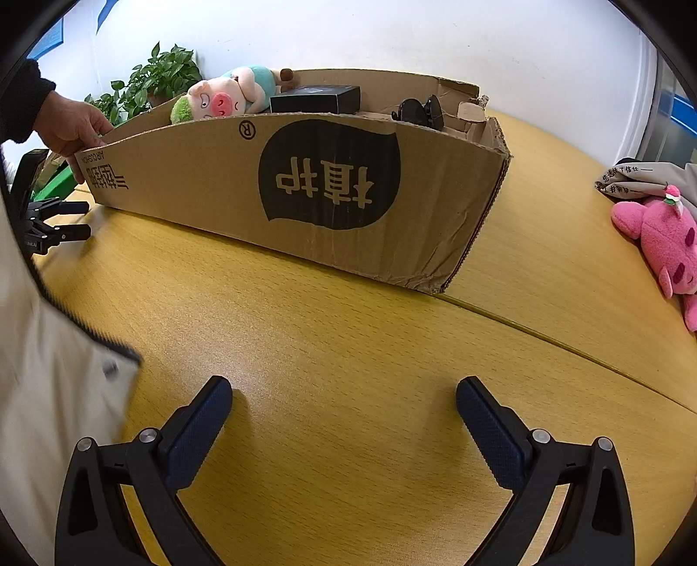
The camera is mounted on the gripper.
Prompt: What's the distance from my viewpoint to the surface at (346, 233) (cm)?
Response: 13.0 centimeters.

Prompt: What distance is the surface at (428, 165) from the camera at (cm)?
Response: 8.8 centimeters.

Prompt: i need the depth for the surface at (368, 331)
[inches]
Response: 5.1 inches.

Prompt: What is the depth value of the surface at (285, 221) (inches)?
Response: 5.4 inches.

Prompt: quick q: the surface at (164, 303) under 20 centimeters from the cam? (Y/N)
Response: Y.

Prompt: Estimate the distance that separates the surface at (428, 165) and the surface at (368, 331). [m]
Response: 0.080 meters.

